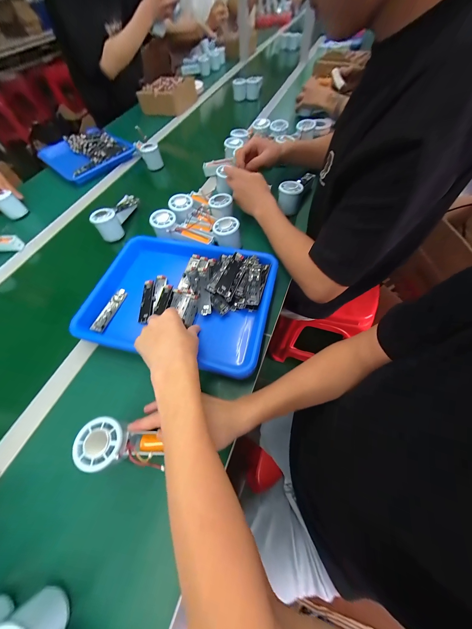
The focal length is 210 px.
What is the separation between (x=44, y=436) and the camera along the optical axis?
13.44 inches

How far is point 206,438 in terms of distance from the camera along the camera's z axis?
0.676ft

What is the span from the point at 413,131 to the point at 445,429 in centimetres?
37.8

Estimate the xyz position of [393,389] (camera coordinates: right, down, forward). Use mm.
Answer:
(251, 120, 333)

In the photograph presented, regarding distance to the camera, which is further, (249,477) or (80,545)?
(249,477)

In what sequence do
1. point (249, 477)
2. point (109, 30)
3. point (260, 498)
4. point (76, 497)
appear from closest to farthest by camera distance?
point (76, 497) < point (260, 498) < point (249, 477) < point (109, 30)

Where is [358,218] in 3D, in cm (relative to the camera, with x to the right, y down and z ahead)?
(16.8, -13.1, 28.5)

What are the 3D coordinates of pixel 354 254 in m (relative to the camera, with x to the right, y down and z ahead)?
(0.180, -0.092, 0.317)

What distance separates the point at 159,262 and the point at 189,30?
6.564ft

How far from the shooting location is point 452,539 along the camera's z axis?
245mm

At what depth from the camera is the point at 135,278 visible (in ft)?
1.437

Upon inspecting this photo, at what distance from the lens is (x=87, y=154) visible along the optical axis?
0.761 m

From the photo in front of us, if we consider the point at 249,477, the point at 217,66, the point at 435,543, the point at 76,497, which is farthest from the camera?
the point at 217,66

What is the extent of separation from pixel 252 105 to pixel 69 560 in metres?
1.545

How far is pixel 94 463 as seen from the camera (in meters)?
0.249

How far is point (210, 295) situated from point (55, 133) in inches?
81.21

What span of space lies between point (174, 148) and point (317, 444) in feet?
5.394

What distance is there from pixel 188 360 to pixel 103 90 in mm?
1491

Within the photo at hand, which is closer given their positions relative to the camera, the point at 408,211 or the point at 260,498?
the point at 408,211

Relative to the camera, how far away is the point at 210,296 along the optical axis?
1.242ft

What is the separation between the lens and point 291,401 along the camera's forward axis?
0.293 m

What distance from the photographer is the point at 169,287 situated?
1.337ft

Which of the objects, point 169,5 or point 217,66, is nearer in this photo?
point 169,5
